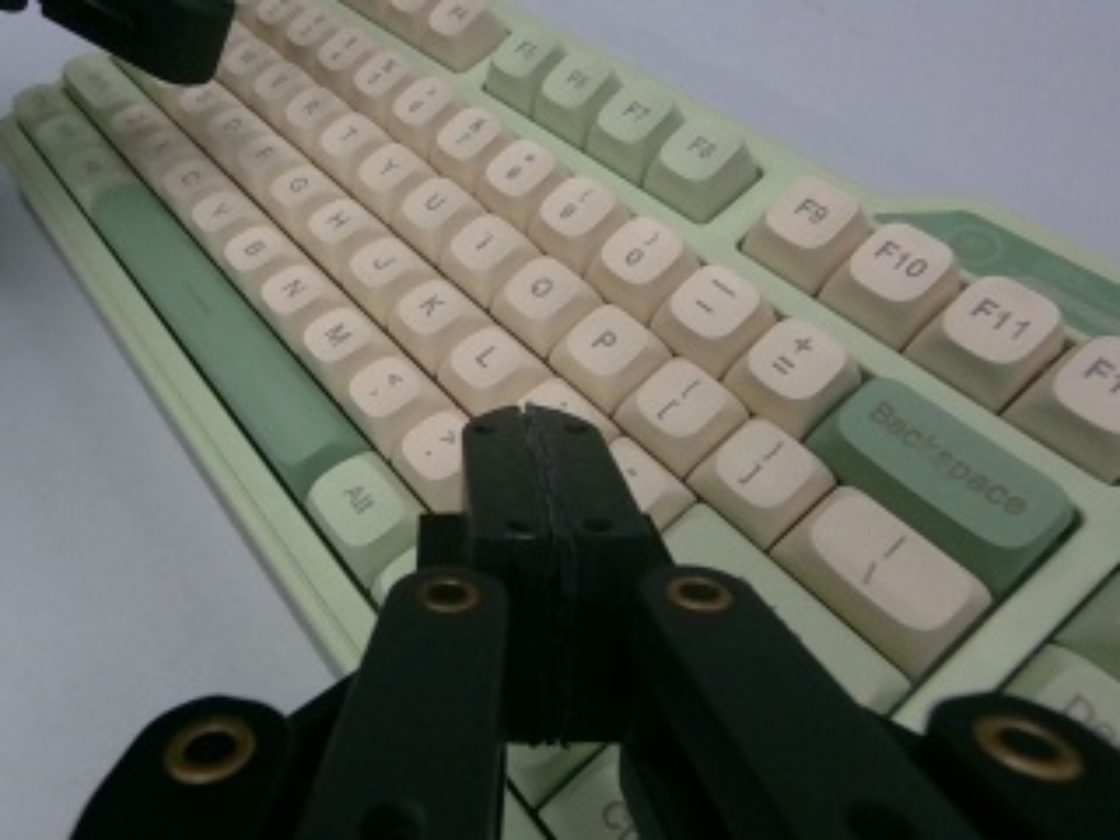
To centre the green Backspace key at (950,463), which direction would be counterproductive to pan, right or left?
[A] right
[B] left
[B]
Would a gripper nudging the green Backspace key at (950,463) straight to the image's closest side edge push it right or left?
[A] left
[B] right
[B]
